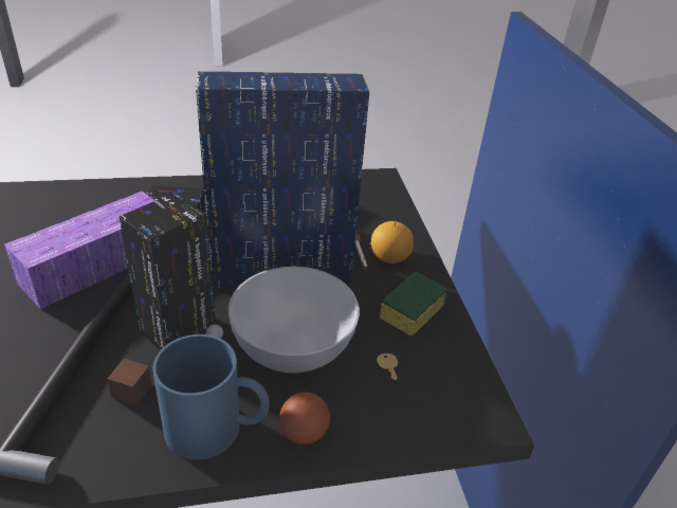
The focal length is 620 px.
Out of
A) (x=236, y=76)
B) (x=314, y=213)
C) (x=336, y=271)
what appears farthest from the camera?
(x=336, y=271)

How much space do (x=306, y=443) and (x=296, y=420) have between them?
0.037m

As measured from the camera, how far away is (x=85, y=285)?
2.987 feet

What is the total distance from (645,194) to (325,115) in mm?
418

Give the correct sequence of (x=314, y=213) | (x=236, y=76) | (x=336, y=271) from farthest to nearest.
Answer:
(x=336, y=271)
(x=314, y=213)
(x=236, y=76)

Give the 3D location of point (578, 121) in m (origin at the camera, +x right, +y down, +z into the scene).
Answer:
(0.357, -0.198, 0.920)

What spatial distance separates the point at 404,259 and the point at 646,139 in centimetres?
38.8

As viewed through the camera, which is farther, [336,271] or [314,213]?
[336,271]

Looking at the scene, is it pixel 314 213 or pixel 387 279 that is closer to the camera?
pixel 314 213

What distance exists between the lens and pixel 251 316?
0.849 meters

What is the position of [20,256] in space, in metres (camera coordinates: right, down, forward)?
(-0.428, 0.004, 0.848)

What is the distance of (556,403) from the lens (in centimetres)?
103.2

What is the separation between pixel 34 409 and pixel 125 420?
3.91 inches

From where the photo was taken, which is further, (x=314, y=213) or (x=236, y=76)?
(x=314, y=213)

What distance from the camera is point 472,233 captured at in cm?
134.0

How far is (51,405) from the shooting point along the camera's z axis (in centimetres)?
73.0

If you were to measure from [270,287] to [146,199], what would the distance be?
265 mm

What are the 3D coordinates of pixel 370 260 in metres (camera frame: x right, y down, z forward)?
(0.052, 0.011, 1.008)

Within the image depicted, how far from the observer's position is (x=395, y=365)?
0.828 m

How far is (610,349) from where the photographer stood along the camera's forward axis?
0.875 metres

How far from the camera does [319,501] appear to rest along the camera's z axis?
1.453m

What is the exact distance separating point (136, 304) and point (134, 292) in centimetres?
2.0

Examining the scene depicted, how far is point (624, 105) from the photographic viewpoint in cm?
81.3
